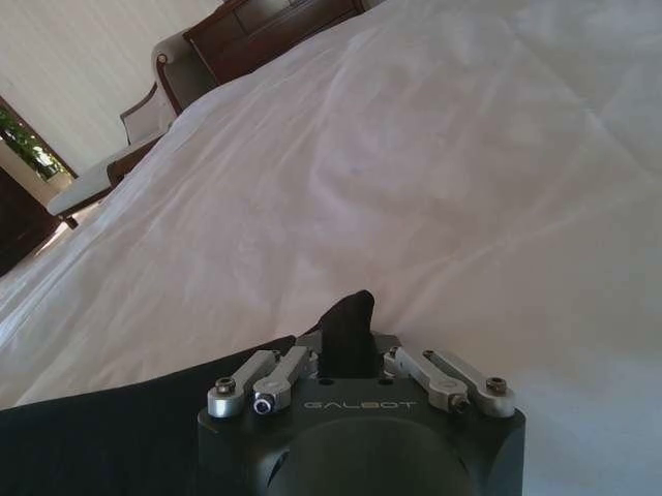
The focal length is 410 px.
Please tell me whether point x=369, y=282 or point x=128, y=23 is farther from the camera. -> Point x=128, y=23.
How much distance lies between point x=204, y=296 and point x=229, y=184, point to point? A rough figure will do. -> 0.22 m.
whats closer to the camera point x=254, y=22 or point x=204, y=296 -> Point x=204, y=296.
I'd like the distance from the camera to point x=439, y=211. A rough figure will do. -> 0.30 m.
closer one? point x=629, y=161 / point x=229, y=184 -> Point x=629, y=161.
